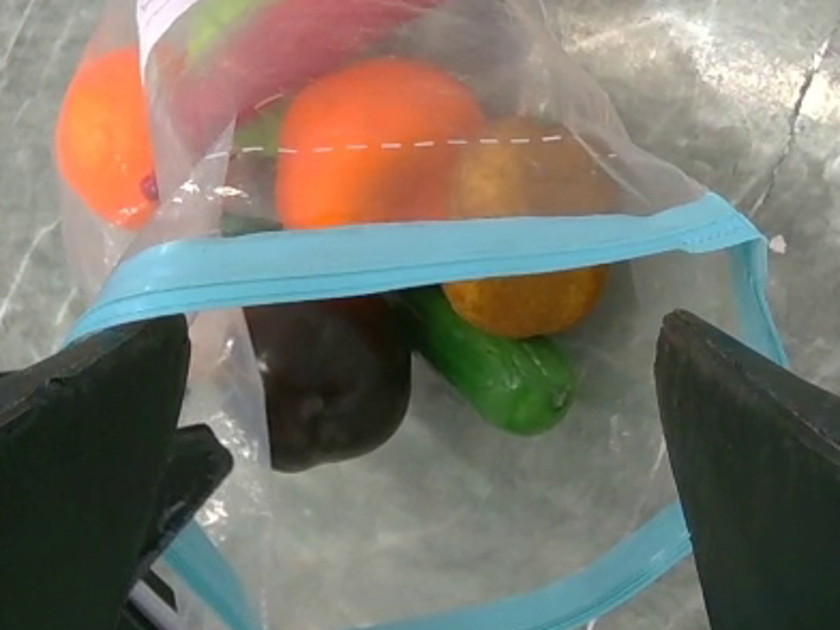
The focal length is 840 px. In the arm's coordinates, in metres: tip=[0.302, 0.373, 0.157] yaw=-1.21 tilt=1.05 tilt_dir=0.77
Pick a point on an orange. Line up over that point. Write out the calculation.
Orange: pixel (101, 121)
Spot straight below the gripper: (686, 300)
Gap right in the image ~ -0.200 m
Gap up in the image ~ 0.065 m
Image right, in the arm's axes = (cos(yaw), sin(yaw)) = (cos(-1.21), sin(-1.21)) = (0.353, -0.936)
Image up, in the arm's axes = (-sin(yaw), cos(yaw)) = (0.936, 0.353)
Move = gap right * image right + gap up * image up = -0.200 * (0.353, -0.936) + 0.065 * (0.936, 0.353) = (-0.010, 0.210) m
New position = tip + move = (0.302, 0.373) + (-0.010, 0.210) = (0.292, 0.583) m
Distance to move = sqrt((-0.010)**2 + 0.210**2) = 0.210 m
Lined up before the move (within 0.02 m)? 0.210 >= 0.02, so no
